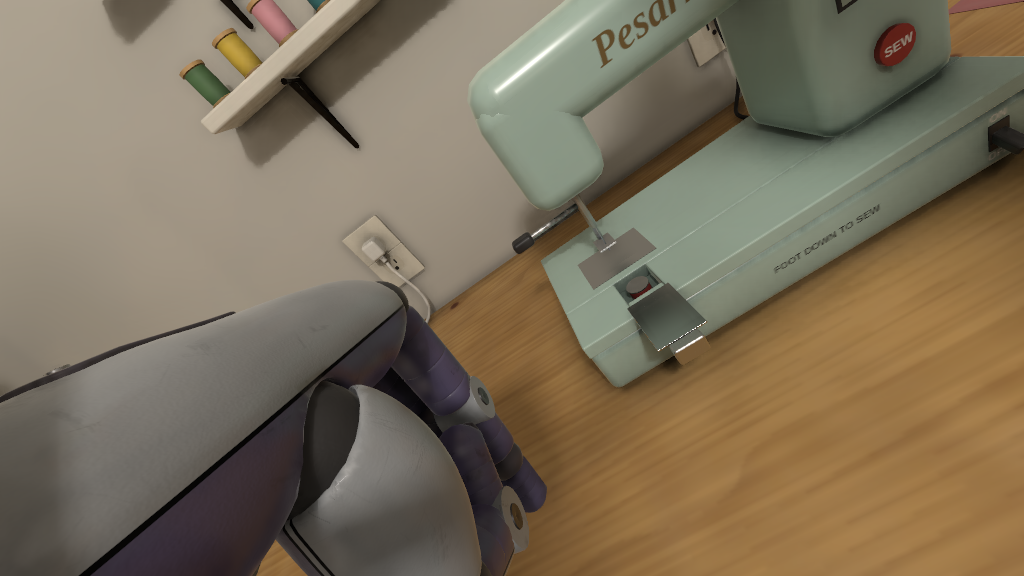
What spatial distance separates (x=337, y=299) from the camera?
0.101 metres

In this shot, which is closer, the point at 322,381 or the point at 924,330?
the point at 322,381

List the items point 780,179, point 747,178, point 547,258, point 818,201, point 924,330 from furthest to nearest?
point 547,258 > point 747,178 > point 780,179 > point 818,201 > point 924,330

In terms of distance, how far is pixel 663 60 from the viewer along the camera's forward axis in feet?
2.012

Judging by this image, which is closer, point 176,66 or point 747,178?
point 747,178

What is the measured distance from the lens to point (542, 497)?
164 mm

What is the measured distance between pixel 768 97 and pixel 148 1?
27.79 inches

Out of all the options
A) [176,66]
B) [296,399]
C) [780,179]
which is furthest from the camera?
[176,66]

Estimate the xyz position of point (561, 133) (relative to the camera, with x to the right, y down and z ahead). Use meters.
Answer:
(0.039, -0.121, 0.324)

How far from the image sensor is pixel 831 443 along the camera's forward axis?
262mm

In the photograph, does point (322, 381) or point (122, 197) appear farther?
point (122, 197)

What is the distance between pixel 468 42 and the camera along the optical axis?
1.861 ft

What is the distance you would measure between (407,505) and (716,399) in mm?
312

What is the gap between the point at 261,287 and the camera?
0.694 m

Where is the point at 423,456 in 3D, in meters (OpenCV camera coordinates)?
(-0.017, 0.033, 0.081)

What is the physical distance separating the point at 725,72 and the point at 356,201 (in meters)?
0.602

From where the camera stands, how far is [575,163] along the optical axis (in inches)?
13.27

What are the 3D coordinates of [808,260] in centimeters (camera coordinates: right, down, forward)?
(24.3, -2.3, 33.9)

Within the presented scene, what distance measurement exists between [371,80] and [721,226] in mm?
491

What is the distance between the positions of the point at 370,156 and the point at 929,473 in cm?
66.0

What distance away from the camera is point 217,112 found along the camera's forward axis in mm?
497

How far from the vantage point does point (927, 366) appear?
26.0 centimetres

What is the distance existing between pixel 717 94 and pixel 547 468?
0.612 metres
